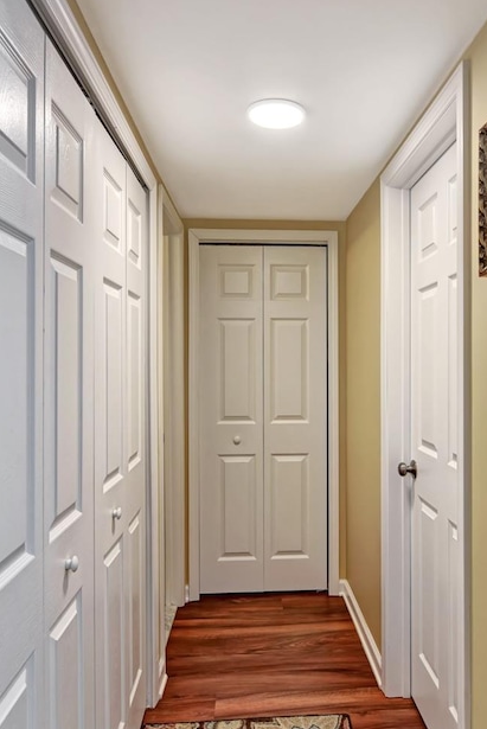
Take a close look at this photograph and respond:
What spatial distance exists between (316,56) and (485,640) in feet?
5.21

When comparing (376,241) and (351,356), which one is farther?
(351,356)

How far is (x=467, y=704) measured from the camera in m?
1.40

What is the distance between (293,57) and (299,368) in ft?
6.83

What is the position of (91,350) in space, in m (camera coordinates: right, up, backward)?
(-0.40, 0.04, -1.48)

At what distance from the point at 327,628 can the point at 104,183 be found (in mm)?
2464

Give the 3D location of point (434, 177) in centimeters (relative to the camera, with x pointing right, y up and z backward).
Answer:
(70, 69, -192)

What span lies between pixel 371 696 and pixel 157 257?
2060 millimetres

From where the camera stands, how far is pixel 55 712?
3.95ft

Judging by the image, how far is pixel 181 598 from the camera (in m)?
3.25

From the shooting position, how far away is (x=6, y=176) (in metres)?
0.95

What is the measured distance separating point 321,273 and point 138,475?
1.82 metres

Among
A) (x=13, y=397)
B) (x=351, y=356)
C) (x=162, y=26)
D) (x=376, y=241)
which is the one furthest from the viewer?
(x=351, y=356)

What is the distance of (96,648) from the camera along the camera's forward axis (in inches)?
59.9

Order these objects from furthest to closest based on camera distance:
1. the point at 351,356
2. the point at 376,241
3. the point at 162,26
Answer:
the point at 351,356, the point at 376,241, the point at 162,26

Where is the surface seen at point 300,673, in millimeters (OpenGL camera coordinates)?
(264, -1403, -2465)

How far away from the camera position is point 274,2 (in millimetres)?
1235

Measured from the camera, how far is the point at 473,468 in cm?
140

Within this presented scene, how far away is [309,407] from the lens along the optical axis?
3.35 m

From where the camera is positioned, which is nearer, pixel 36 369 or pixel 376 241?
pixel 36 369

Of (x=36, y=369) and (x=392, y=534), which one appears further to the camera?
(x=392, y=534)

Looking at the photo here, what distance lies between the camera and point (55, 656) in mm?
1207

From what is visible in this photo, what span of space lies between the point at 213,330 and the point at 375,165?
144 centimetres
